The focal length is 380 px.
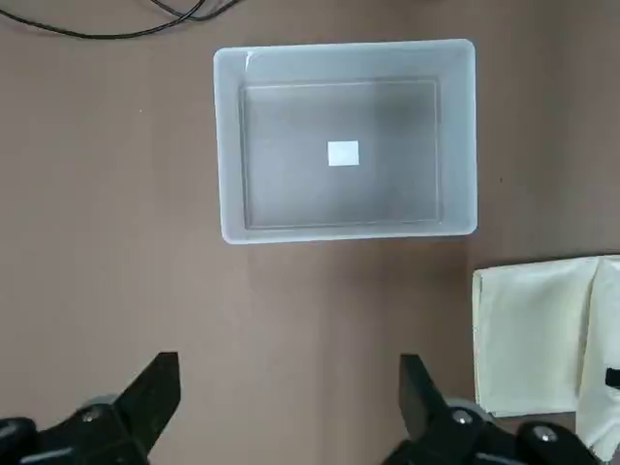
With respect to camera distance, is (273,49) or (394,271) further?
(394,271)

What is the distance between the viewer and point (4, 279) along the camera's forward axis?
0.57m

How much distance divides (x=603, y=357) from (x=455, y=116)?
16.70 inches

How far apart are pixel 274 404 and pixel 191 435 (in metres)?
0.14

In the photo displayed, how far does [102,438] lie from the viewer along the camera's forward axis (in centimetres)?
8.7

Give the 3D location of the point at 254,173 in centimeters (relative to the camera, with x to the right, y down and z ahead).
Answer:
(-8.6, -9.6, 56.6)

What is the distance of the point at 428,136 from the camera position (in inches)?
22.11

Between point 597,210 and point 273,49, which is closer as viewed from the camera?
point 273,49

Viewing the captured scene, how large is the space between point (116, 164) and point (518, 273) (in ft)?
2.05

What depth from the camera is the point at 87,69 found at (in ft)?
1.81

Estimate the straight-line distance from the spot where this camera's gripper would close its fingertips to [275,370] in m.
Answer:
0.46

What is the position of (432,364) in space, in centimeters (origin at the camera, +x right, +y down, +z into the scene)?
(18.8, 19.8, 58.3)

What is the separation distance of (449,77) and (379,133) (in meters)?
0.12

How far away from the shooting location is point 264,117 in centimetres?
56.0

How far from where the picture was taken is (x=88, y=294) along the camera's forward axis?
1.889 ft

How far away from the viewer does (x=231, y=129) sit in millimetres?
513

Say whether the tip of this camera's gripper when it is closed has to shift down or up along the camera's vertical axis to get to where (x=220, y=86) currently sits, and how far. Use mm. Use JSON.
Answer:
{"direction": "up", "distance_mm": 243}

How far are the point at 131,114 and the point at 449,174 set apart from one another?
1.564 ft

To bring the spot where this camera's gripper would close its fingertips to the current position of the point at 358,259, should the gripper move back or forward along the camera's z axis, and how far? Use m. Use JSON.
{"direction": "forward", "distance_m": 0.416}

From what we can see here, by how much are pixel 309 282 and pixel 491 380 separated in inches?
12.39

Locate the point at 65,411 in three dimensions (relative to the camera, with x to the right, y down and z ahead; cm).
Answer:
(-38.9, 27.4, 58.8)

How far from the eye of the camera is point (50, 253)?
57.1cm

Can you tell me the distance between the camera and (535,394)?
0.57 m

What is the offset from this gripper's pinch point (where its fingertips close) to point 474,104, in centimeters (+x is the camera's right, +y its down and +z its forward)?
(20.9, -21.6, 30.5)
